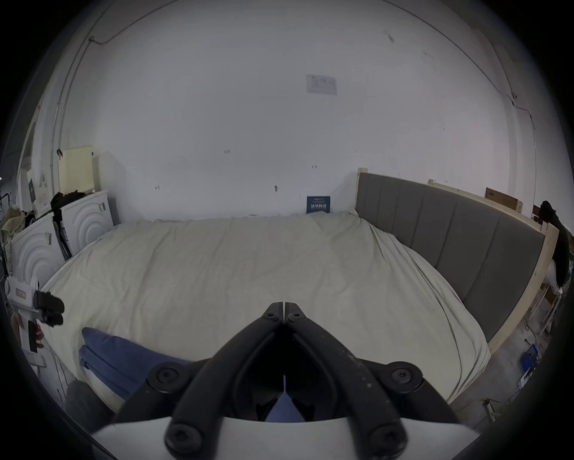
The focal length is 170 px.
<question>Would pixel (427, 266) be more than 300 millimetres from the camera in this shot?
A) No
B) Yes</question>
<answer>B)</answer>
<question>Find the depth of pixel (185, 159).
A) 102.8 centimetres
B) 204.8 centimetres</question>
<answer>A)</answer>
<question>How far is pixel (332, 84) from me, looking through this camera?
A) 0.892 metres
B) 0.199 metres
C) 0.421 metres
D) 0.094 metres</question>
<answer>A)</answer>
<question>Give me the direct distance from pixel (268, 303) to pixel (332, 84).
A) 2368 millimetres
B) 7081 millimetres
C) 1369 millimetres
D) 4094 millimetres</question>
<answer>C)</answer>
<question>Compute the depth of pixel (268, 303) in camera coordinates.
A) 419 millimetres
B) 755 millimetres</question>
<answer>A)</answer>
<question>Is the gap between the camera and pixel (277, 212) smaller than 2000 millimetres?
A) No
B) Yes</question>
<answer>B)</answer>
